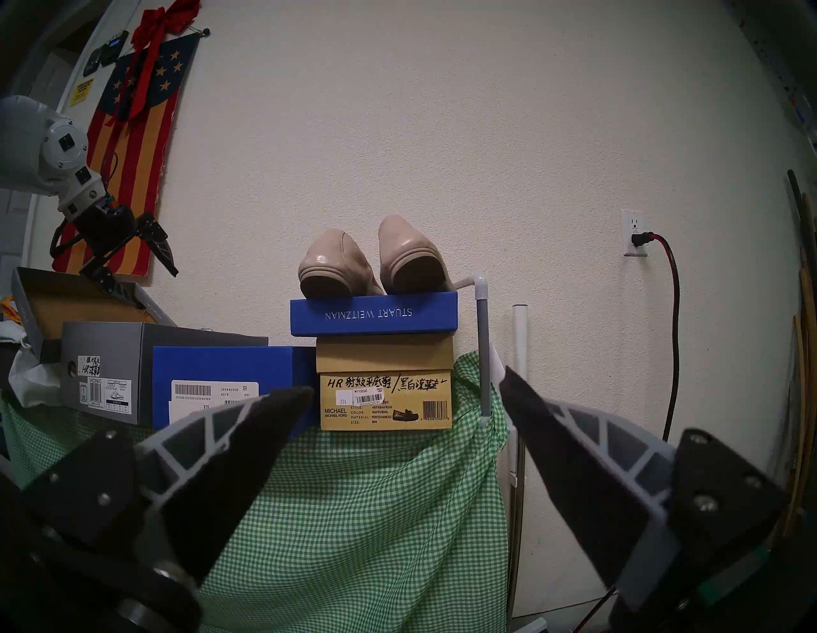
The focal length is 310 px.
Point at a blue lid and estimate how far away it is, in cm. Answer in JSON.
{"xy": [373, 314], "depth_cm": 29.7}
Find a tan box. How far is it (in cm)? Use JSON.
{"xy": [384, 405], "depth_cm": 32.3}
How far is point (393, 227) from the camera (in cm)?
28.7
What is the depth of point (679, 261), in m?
0.669
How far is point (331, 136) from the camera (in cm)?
67.4
